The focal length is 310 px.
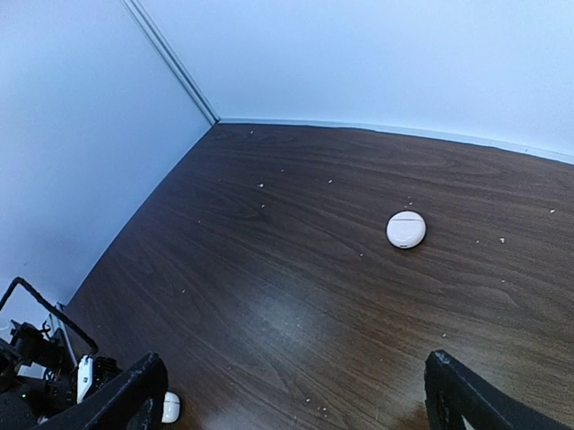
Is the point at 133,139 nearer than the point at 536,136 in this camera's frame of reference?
No

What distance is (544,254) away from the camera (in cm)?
26.7

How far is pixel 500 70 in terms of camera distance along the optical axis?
31.5cm

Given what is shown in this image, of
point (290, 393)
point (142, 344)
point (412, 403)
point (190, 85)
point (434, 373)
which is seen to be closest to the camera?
point (434, 373)

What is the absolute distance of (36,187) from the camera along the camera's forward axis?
561 millimetres

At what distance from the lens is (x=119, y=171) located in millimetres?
726

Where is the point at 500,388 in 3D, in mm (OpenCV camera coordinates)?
(204, 171, 213)

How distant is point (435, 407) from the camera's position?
8.0cm

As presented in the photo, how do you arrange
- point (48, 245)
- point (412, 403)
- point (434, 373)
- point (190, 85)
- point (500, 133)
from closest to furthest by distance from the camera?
point (434, 373)
point (412, 403)
point (500, 133)
point (48, 245)
point (190, 85)

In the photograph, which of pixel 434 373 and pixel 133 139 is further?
pixel 133 139

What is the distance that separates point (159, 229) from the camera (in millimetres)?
628

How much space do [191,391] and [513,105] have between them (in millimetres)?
606

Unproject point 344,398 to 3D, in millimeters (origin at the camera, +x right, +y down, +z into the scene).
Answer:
(57, 196, 278)

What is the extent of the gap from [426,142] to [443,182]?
0.10 meters

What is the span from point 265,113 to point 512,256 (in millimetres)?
634

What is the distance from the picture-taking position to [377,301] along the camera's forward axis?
1.099 ft

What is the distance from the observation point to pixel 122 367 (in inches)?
16.66

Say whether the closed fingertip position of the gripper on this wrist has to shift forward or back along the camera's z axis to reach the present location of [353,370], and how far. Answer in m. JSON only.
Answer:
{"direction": "forward", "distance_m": 0.203}

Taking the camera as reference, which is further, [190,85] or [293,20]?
[190,85]

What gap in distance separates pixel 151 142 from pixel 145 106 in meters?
0.11

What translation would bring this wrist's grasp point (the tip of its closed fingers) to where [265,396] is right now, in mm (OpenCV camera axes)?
(-32, 161, 220)

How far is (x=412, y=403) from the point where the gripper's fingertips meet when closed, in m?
0.24

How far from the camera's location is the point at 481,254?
30.9cm

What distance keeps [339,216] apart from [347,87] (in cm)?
24.9

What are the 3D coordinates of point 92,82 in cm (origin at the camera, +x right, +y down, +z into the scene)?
(-50.4, -33.0, 60.9)

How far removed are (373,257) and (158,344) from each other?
14.04 inches

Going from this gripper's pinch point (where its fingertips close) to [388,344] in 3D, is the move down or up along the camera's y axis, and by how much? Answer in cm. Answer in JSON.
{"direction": "down", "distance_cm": 8.8}
